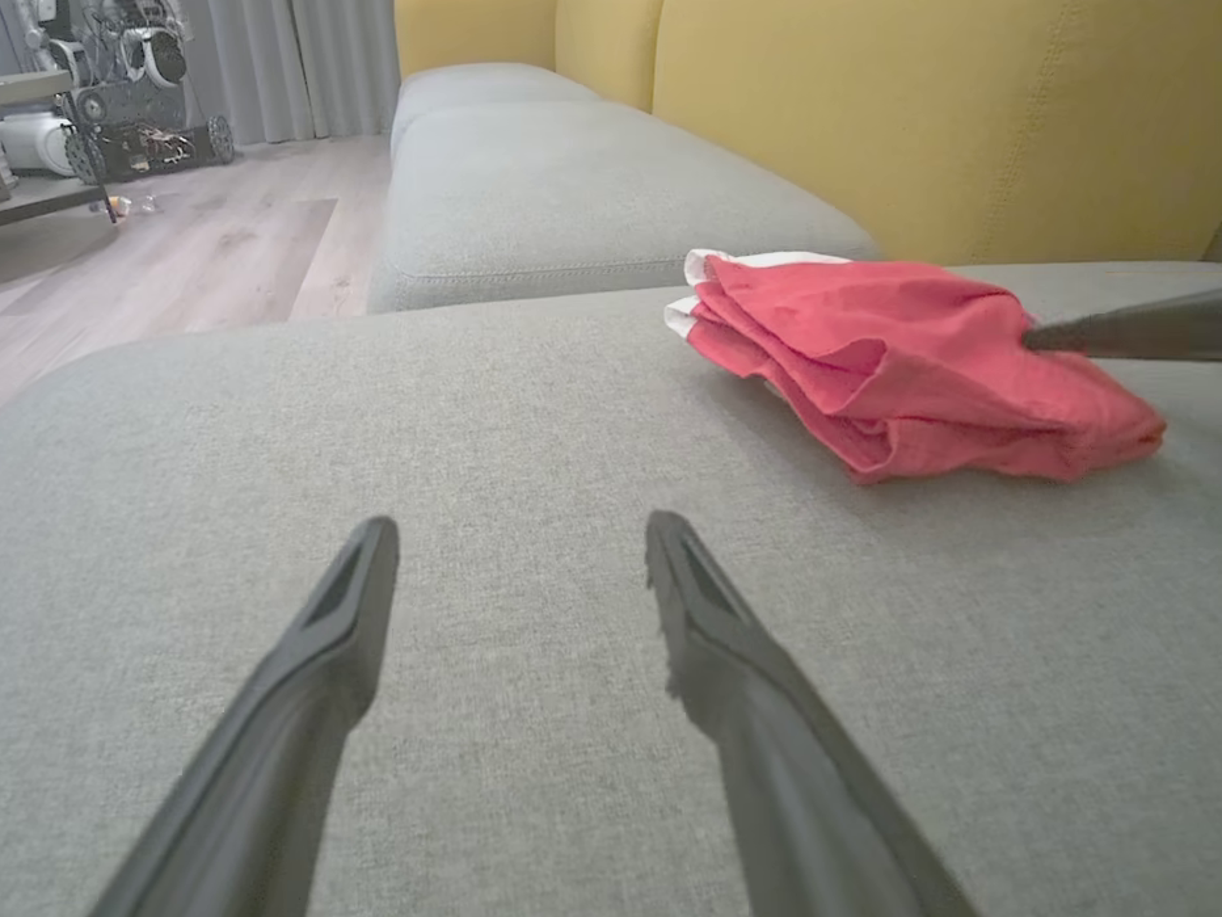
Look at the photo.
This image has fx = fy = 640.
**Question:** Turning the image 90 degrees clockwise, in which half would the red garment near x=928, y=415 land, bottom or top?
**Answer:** Bottom

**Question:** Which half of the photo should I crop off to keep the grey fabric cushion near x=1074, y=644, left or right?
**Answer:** Left

